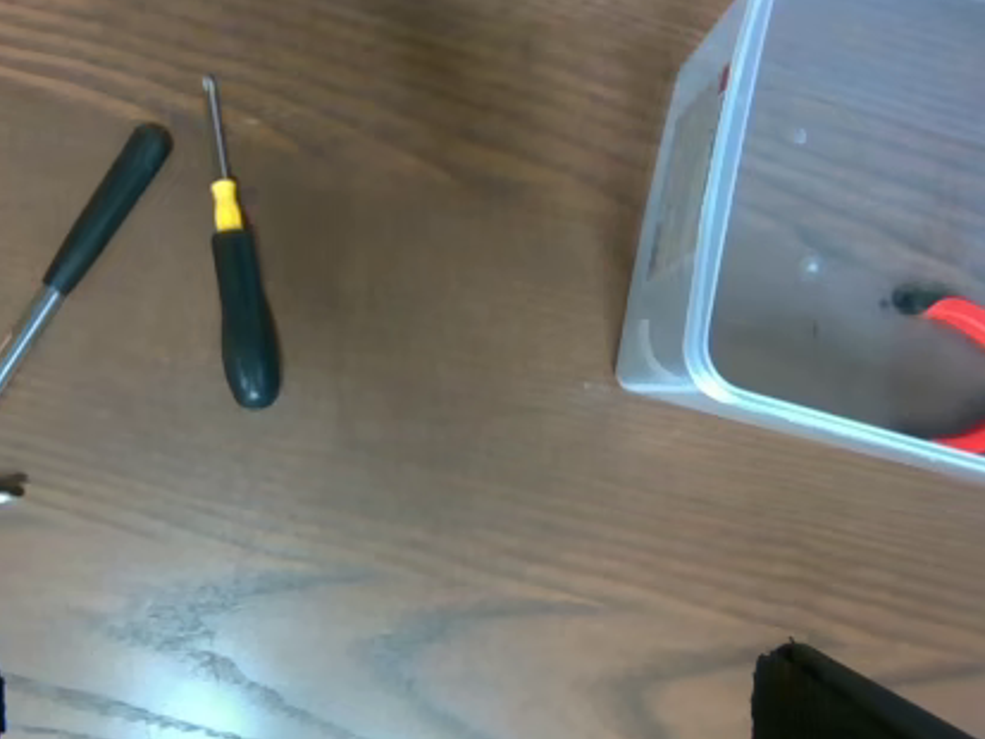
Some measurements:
With a dark bar growing down from the image's top, would the shiny metal shaft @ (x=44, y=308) stay uncovered longer than the black handle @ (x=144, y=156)? yes
From the camera's view, does the black handle add to the count of things on the gripper's left side? yes
If fog creeps into the image from the top edge, which of the black handle or the shiny metal shaft is swallowed first? the black handle
Suppose the image is mirrored so that its left and right trade places. Is the shiny metal shaft then on the right or left side? right
If only the right half of the picture were blacked out, would the shiny metal shaft be mostly blacked out too? no
